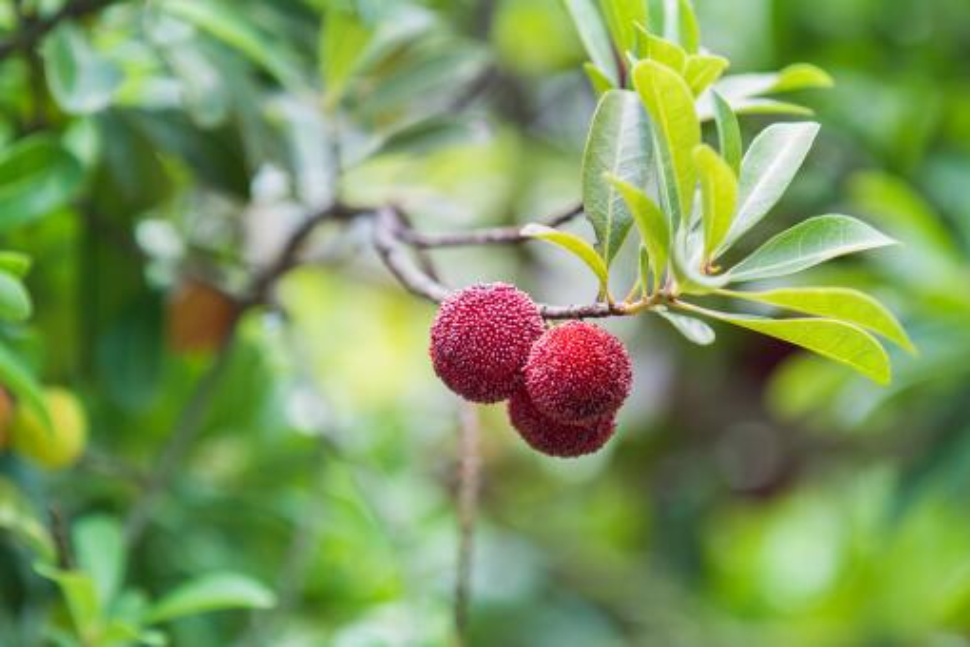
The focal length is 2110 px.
**How far off is the unripe yellow fruit near (54, 436) from whoever took this picture?**
56.8 cm

**the green leaf near (818, 339) or point (29, 42) nearer to camera**
The green leaf near (818, 339)

**Depth estimate for point (109, 341), please.**
64.0 cm

**Which one's nearer, the red bayberry fruit near (484, 341) or point (61, 151)?**
The red bayberry fruit near (484, 341)

**What's the z-distance of point (434, 529) from the camera?**
80.8 cm

**Quick check: how far is the unripe yellow fruit near (54, 436) from the green leaf near (818, 339)?**
22.6 cm

